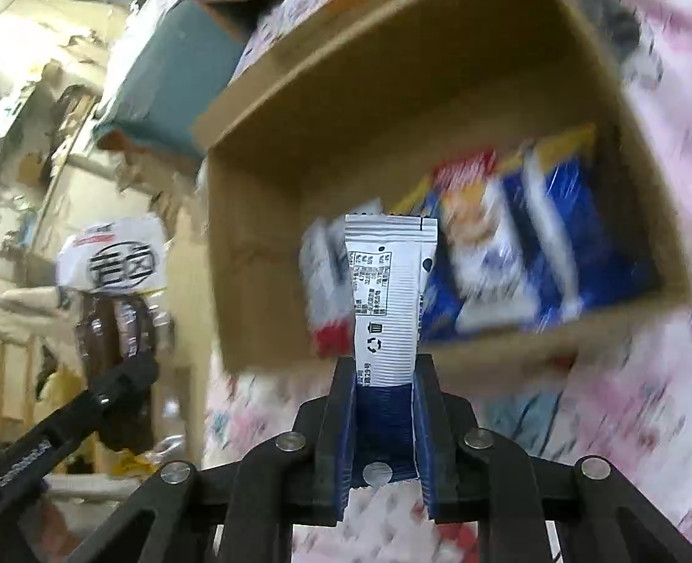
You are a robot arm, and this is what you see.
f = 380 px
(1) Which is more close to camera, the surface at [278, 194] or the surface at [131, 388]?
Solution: The surface at [131, 388]
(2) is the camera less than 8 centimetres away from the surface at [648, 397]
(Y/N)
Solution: N
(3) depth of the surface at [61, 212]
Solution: Approximately 200.3 centimetres
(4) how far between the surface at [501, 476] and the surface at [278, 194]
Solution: Approximately 31.0 centimetres
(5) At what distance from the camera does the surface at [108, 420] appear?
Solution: Approximately 15.8 centimetres
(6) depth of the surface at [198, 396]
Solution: Approximately 141.4 centimetres
